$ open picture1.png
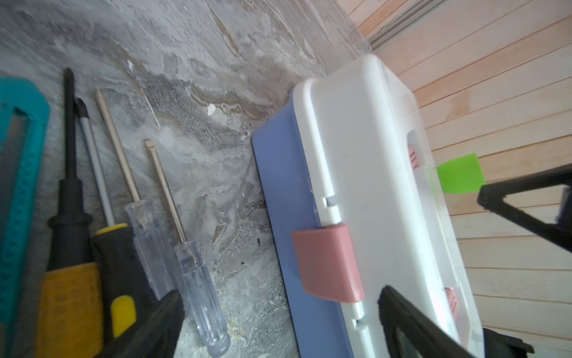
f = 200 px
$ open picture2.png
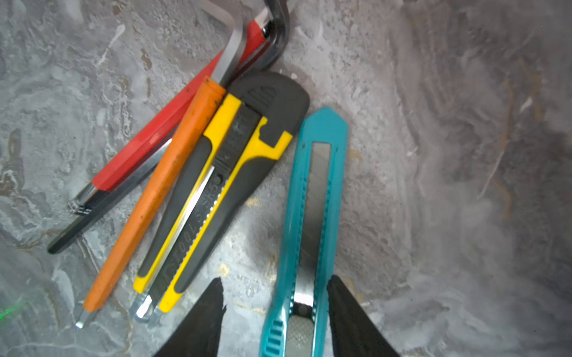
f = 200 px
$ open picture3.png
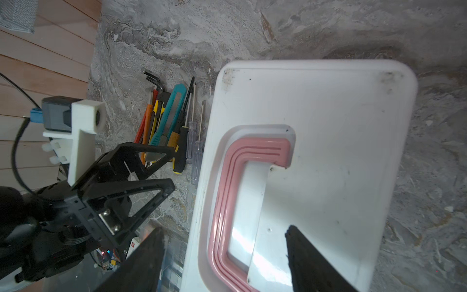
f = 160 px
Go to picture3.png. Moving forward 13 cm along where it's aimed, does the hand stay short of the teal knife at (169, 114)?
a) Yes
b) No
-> a
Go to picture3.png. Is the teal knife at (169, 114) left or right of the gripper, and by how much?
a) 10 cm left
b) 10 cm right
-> a
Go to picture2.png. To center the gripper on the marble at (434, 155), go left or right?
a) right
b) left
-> a
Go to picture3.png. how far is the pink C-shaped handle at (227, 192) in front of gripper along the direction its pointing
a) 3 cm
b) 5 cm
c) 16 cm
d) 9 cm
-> b
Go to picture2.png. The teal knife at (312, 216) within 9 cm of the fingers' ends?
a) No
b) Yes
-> b
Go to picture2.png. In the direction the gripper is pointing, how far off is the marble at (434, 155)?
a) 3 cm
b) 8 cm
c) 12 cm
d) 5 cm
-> a
